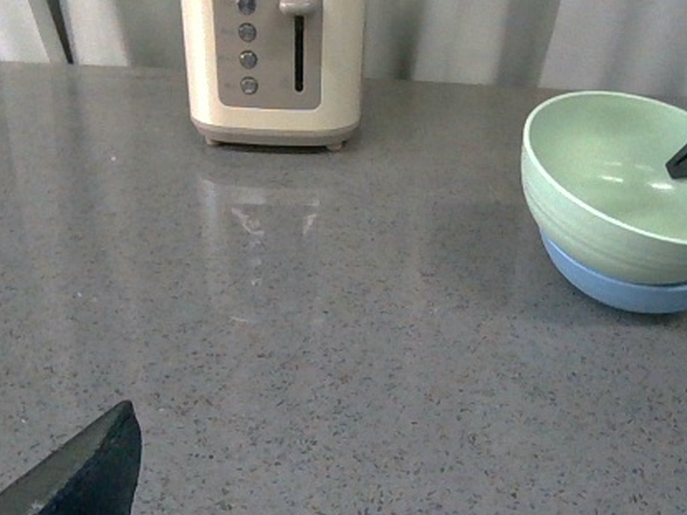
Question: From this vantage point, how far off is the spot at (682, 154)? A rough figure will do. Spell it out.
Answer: Forty-one centimetres

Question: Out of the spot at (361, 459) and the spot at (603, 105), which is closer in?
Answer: The spot at (361, 459)

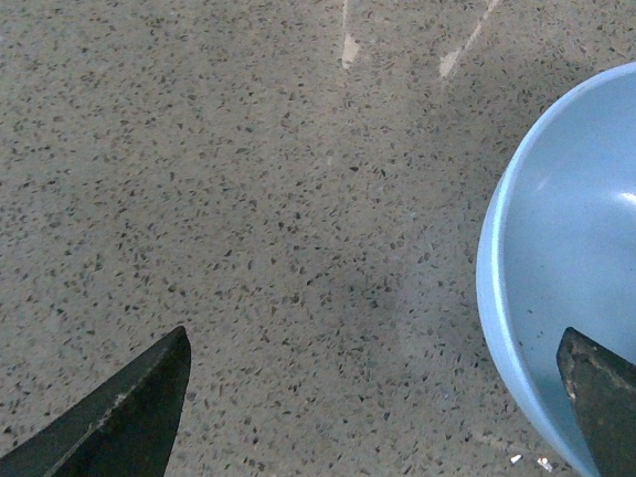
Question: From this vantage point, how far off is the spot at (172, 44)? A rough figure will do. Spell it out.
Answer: Nineteen centimetres

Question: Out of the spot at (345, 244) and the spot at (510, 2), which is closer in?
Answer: The spot at (345, 244)

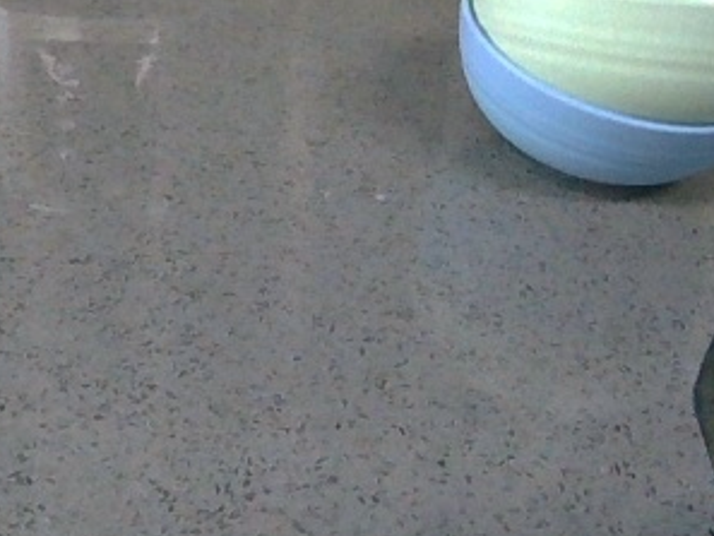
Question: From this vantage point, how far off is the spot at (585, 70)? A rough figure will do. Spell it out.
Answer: Thirty-seven centimetres

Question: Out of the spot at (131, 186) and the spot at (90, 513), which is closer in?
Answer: The spot at (90, 513)

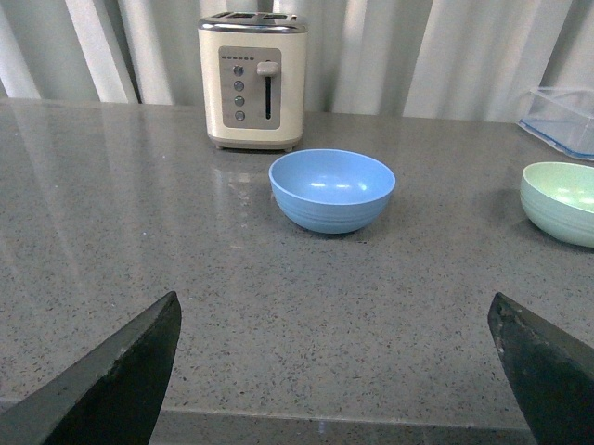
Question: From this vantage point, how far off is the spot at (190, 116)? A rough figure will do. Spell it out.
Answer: Seventy-five centimetres

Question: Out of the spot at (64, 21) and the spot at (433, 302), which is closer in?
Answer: The spot at (433, 302)

